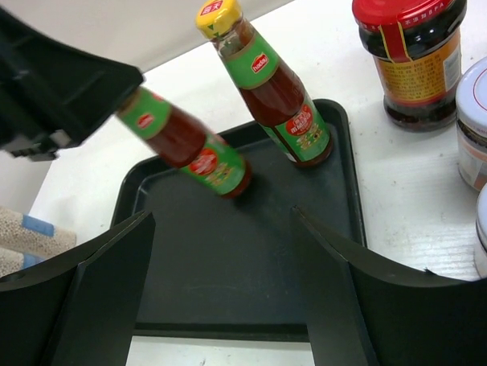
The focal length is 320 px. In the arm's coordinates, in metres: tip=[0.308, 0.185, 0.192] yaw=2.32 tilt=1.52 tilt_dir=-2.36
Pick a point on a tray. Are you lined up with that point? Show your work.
Tray: pixel (222, 281)
Going straight down, the gripper lands at: (340, 297)
Offset right in the picture: about -0.118 m
Offset up in the picture: about 0.036 m
Picture right, in the arm's axes = (cos(yaw), sin(yaw)) = (cos(2.32), sin(2.32)) = (-0.681, 0.732)
Picture up, in the arm's axes = (-sin(yaw), cos(yaw)) = (-0.732, -0.681)
Move = offset right * picture right + offset up * picture up = -0.118 * (-0.681, 0.732) + 0.036 * (-0.732, -0.681) = (0.054, -0.111) m
New position = tip + move = (0.308, 0.185) + (0.054, -0.111) = (0.362, 0.074) m
Distance to move = sqrt(0.054^2 + (-0.111)^2) = 0.123 m
Lined up (within 0.02 m)? 0.123 >= 0.02, so no
